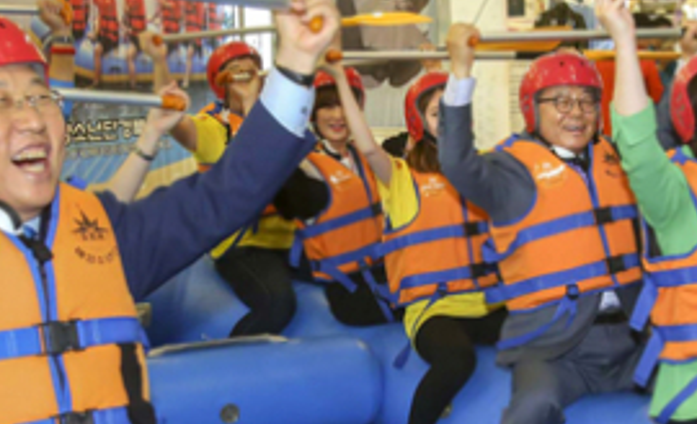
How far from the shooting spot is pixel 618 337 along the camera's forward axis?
2.59 m

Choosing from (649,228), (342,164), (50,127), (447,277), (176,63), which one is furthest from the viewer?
(176,63)

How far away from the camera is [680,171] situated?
208cm

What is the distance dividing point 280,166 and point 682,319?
960 mm

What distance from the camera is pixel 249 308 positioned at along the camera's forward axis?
398 cm

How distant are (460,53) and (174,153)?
4.55 metres

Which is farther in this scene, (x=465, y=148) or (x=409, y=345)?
(x=409, y=345)

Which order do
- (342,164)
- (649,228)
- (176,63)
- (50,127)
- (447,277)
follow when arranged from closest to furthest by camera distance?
(50,127), (649,228), (447,277), (342,164), (176,63)

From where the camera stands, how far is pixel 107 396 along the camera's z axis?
58.5 inches

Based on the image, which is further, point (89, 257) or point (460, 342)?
point (460, 342)

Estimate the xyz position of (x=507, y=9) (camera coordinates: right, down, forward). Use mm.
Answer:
(1209, -1525, 7667)

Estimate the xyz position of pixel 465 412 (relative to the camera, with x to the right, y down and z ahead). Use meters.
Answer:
(0.32, 0.55, 2.71)

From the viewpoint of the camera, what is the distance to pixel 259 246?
4.18 metres

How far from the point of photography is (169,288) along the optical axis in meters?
4.25

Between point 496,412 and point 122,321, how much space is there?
136 cm

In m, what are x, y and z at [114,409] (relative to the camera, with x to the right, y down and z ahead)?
(-0.34, 0.29, 1.48)

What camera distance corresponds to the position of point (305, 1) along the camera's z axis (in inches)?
64.9

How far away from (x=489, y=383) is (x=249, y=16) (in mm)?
4589

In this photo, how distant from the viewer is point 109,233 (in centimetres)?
161

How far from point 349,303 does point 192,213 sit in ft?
7.04

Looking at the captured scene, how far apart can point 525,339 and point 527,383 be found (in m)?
0.24

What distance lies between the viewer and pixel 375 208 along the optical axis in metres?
3.88

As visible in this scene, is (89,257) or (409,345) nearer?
(89,257)
